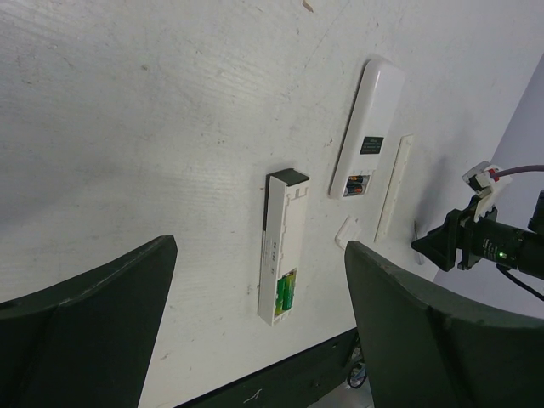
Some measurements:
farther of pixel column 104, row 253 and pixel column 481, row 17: pixel column 481, row 17
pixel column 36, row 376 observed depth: 2.6 in
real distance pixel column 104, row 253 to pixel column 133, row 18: 5.0 in
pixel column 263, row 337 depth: 14.1 in
